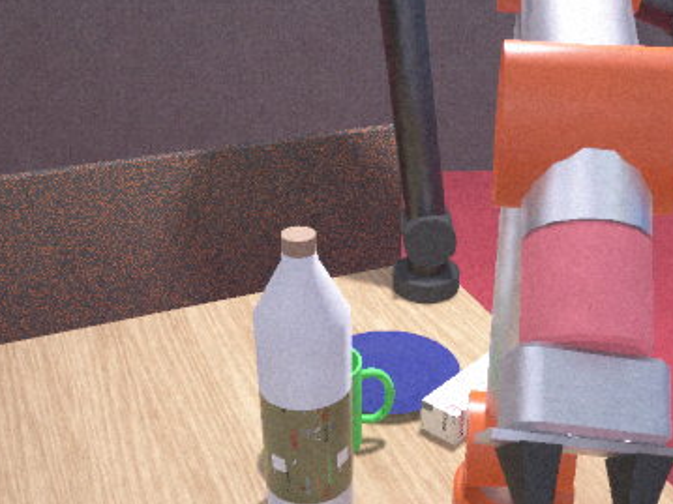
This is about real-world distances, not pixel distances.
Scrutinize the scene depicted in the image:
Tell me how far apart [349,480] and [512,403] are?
0.47 metres

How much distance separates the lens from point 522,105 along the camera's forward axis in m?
0.47

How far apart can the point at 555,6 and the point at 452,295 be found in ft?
2.51

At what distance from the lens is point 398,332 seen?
3.892 ft

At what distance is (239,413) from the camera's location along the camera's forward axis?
1.06 m

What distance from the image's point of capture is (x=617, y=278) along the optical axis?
44.6 cm

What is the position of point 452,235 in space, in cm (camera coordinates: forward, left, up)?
(123.5, -16.2, 2.3)

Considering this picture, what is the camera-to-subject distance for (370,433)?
1019 millimetres

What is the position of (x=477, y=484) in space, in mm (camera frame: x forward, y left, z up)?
(844, -136, -225)

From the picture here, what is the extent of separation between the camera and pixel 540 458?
42.8 cm

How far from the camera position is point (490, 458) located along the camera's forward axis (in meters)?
0.82

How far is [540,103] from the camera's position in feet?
1.55

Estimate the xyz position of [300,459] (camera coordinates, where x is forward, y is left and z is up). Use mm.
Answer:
(835, 33, -196)

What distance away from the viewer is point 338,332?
0.79 m
